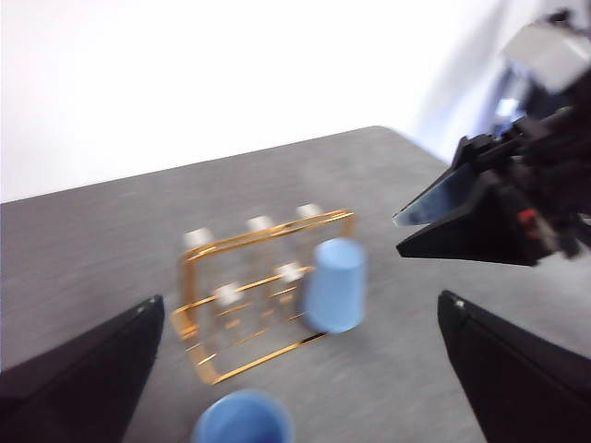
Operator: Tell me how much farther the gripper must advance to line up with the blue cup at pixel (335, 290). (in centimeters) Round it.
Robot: 35 cm
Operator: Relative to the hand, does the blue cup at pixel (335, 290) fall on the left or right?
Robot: right
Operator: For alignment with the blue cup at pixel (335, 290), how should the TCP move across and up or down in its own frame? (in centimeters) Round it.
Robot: right: 4 cm, down: 20 cm
